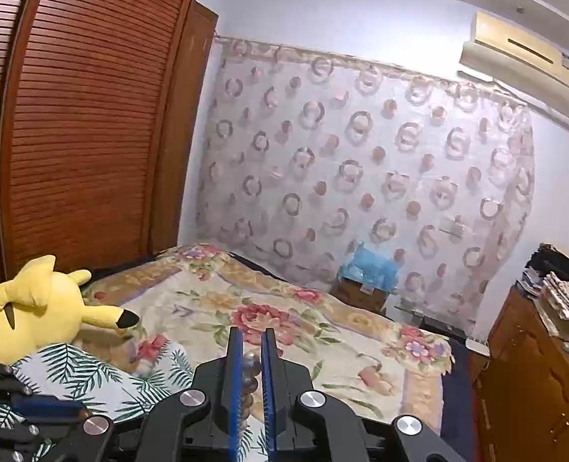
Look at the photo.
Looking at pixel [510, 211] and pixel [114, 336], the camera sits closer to pixel [114, 336].
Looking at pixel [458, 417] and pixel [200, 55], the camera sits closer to pixel [458, 417].
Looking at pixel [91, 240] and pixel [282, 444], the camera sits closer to pixel [282, 444].
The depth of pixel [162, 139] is 50.0 inches.
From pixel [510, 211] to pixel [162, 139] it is 78.9 inches.
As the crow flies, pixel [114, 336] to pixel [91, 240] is 18.1 inches.
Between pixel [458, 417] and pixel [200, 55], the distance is 102.2 inches.
